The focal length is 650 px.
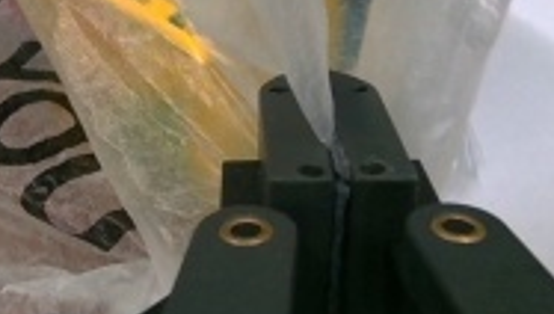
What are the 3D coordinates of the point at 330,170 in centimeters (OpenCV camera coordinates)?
(0.6, 0.1, 7.9)

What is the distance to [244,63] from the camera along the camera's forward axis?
125 millimetres

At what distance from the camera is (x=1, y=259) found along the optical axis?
7.40 inches

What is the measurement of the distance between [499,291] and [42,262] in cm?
15.5

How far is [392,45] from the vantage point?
12.2 centimetres

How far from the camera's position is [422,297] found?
6.6 centimetres

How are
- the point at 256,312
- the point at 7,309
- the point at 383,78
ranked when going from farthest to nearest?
the point at 7,309 → the point at 383,78 → the point at 256,312

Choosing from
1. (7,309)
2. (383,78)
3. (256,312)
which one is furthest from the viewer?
(7,309)

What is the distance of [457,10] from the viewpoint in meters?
0.12

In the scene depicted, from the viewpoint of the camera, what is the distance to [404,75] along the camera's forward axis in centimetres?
12.4

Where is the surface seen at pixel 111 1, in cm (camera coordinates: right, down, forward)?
(-3.6, -3.4, 13.6)

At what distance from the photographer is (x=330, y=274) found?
81mm

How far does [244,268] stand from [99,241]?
13.1 cm

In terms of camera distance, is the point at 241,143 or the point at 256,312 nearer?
the point at 256,312

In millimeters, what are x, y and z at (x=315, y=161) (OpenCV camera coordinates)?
(5, 0, 81)

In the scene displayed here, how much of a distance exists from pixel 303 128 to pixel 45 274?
0.12 m

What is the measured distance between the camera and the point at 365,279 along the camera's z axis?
79mm

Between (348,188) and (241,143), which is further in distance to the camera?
(241,143)

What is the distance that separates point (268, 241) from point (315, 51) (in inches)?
1.74

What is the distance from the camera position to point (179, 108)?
135 mm

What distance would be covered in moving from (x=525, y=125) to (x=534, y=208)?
0.04 meters

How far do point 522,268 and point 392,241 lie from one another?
1.6 cm
